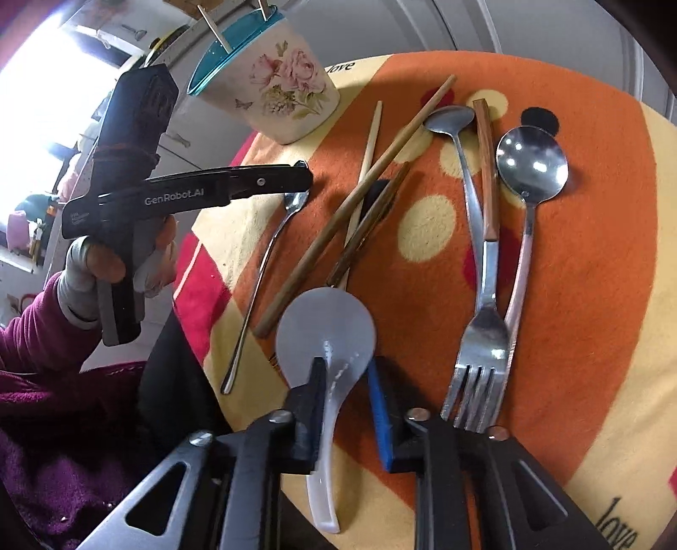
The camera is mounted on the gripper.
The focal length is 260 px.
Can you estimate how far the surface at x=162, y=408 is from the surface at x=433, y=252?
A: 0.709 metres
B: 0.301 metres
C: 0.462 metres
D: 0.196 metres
B
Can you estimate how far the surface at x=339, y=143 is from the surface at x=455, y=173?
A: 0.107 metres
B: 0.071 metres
A
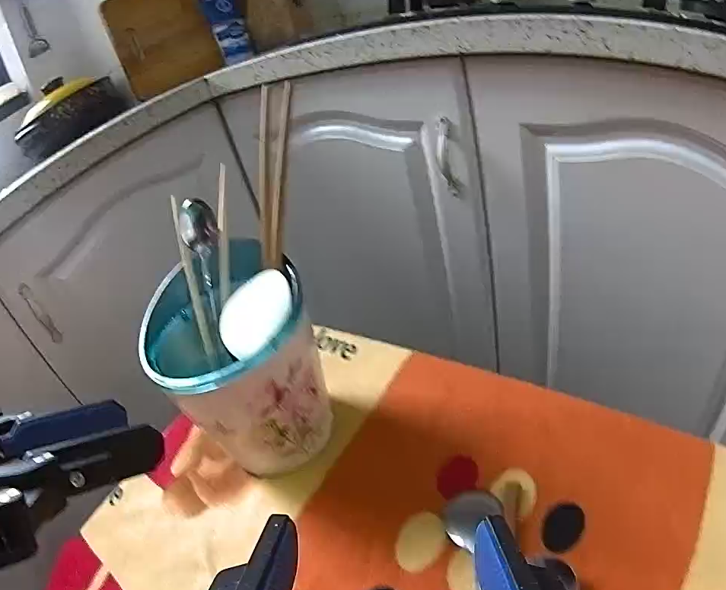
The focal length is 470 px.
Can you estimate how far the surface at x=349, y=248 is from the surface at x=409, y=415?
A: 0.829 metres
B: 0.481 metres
B
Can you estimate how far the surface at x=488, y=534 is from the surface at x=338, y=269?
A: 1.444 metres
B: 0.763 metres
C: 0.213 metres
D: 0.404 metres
B
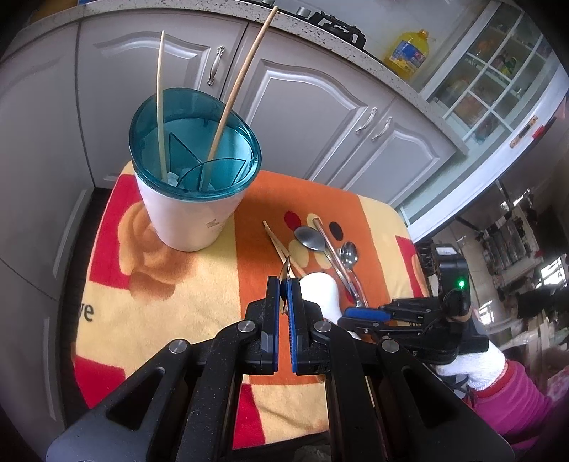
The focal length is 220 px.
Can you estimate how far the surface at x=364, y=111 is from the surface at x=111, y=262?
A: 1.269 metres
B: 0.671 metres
B
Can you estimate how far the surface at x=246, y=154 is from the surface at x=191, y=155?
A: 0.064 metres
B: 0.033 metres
A
